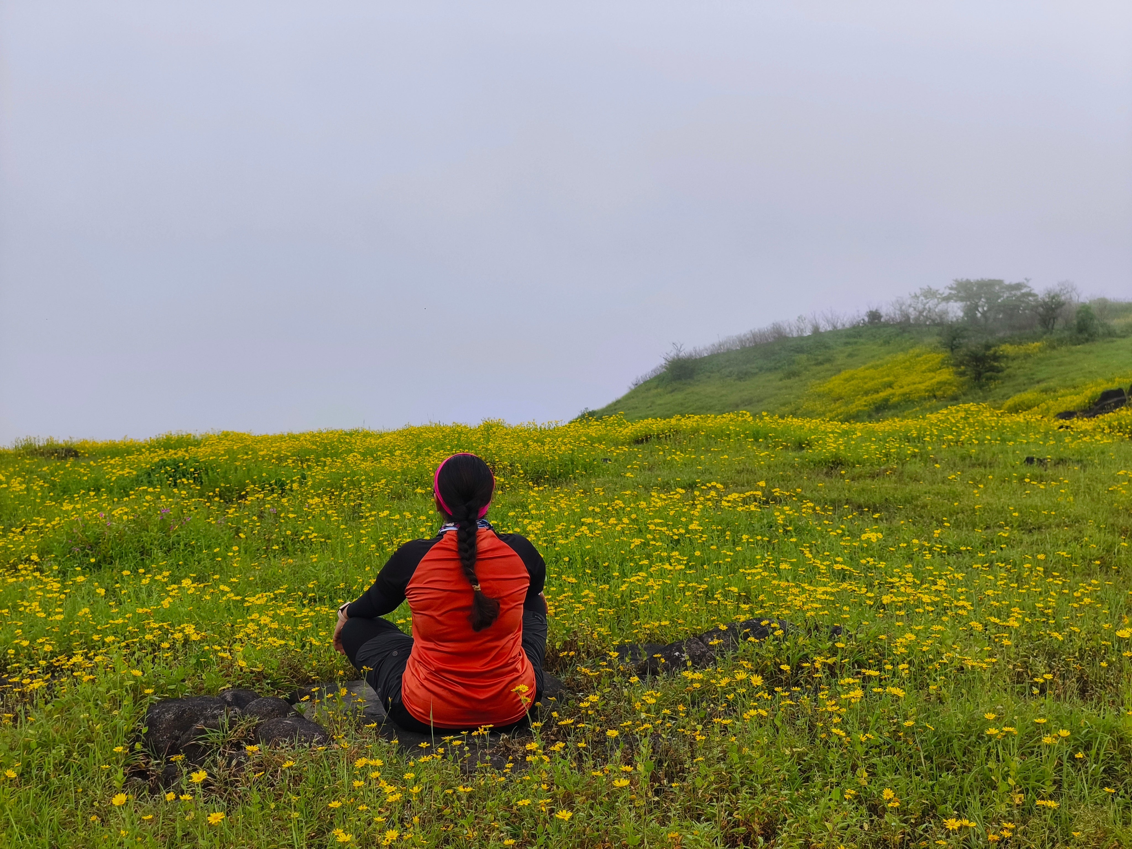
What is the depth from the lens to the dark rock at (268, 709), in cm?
388.5
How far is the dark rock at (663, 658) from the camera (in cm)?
454.7
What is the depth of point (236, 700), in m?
4.035
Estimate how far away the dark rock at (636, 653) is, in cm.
479.3
